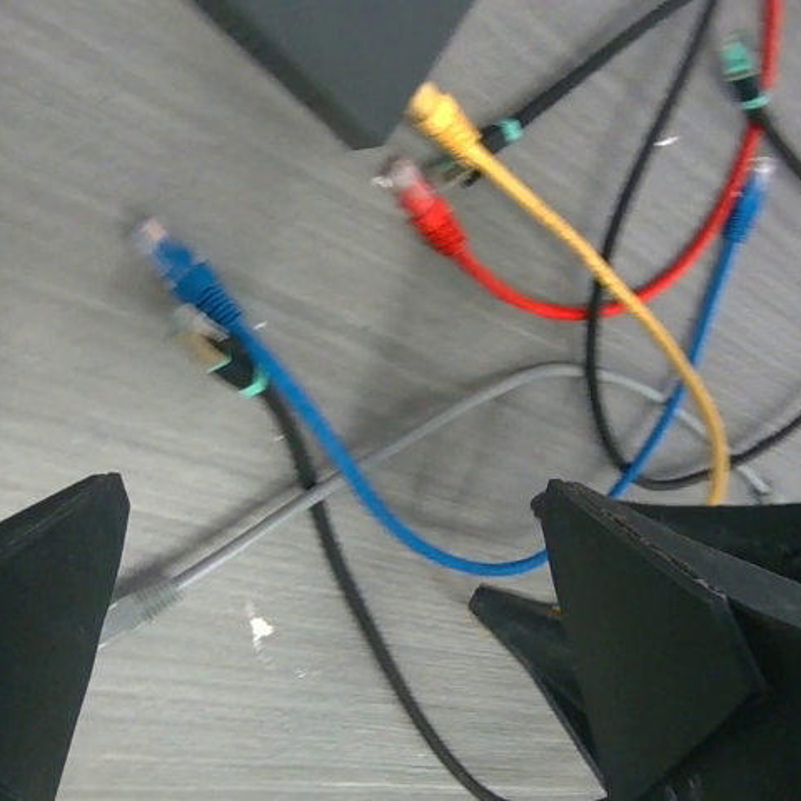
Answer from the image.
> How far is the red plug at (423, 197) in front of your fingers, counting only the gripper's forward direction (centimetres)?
It's 16.0 cm.
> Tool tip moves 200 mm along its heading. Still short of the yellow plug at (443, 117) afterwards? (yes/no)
No.
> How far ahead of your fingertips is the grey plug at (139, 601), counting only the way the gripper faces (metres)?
0.032 m ahead.
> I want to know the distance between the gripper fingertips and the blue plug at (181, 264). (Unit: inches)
Something like 4.7 in.
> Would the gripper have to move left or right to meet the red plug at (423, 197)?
I'd say right.
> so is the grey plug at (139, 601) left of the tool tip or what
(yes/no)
Yes.
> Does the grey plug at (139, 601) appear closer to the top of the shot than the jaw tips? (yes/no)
No.
